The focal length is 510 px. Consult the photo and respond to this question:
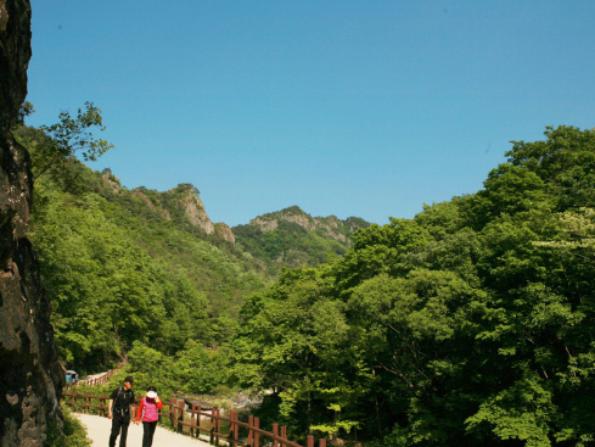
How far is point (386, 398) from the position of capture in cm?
2600

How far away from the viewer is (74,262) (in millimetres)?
28489

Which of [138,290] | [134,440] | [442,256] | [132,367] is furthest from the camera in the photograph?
[138,290]

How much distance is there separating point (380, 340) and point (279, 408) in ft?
25.0

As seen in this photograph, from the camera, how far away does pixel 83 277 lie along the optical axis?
30.9m

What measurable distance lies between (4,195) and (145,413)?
637 cm

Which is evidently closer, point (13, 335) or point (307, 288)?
point (13, 335)

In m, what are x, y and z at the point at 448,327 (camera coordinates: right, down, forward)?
(6.19, 4.25, 21.08)

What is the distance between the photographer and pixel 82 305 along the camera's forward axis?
31.7m

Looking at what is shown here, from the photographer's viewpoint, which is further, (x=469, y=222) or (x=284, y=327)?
(x=469, y=222)

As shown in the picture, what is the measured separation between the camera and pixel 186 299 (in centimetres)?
6876

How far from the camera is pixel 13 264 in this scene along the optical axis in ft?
27.9

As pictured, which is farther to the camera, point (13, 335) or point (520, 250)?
point (520, 250)

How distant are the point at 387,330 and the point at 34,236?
15771 mm

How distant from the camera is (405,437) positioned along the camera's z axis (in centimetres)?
2134

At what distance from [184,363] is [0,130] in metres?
31.5

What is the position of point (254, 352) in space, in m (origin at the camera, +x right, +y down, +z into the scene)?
(-2.33, 7.06, 27.75)

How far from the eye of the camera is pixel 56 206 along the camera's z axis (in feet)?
127

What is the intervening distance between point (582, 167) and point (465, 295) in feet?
39.1

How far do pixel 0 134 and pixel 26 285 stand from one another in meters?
3.56

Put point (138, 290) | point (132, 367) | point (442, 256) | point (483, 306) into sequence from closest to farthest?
point (483, 306)
point (442, 256)
point (132, 367)
point (138, 290)

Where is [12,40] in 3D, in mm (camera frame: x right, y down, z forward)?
(-4075, -2611, 7135)

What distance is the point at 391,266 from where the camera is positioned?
29.1m
